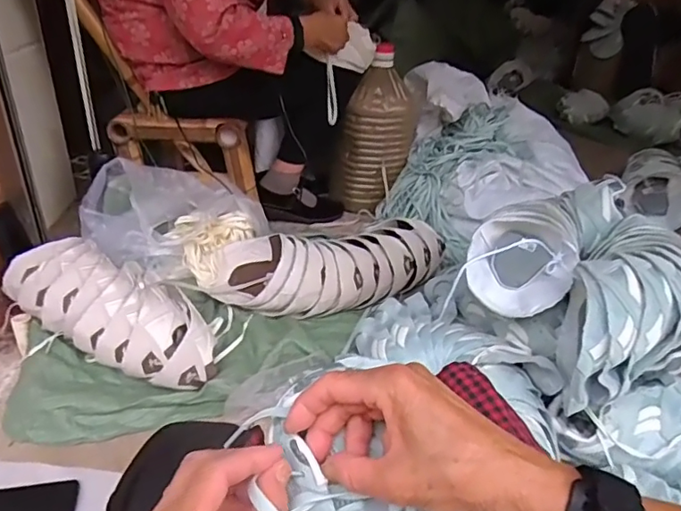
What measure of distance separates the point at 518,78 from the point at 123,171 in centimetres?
192.8

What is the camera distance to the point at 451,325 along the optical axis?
0.89m

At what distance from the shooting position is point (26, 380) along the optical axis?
86.0cm

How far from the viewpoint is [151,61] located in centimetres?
103.3

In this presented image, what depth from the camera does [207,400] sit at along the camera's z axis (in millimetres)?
887

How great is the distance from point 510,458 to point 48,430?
0.79m

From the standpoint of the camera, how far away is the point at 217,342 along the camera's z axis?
37.89 inches

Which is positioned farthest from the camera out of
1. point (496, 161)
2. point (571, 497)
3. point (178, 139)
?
point (496, 161)

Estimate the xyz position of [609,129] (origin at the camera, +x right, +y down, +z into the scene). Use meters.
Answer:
(1.061, -0.499, 2.105)

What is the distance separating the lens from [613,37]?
2228 mm

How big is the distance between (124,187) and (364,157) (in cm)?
56.8

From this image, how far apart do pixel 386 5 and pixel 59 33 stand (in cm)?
128.0

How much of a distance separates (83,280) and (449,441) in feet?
2.51

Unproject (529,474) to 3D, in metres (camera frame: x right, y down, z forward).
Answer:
(0.099, 0.115, 0.279)

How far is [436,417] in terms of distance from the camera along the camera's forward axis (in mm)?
299

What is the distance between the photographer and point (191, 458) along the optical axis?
0.31 metres

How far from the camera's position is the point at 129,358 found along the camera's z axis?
84.6 cm

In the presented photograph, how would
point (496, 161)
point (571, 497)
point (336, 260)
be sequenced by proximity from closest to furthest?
point (571, 497), point (336, 260), point (496, 161)

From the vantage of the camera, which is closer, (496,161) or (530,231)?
(530,231)

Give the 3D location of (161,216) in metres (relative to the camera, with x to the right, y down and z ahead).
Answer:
(-0.389, -0.084, 1.155)

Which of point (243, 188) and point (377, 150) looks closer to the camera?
point (243, 188)

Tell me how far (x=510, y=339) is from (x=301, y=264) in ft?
1.26

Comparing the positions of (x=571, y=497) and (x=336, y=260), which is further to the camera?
(x=336, y=260)
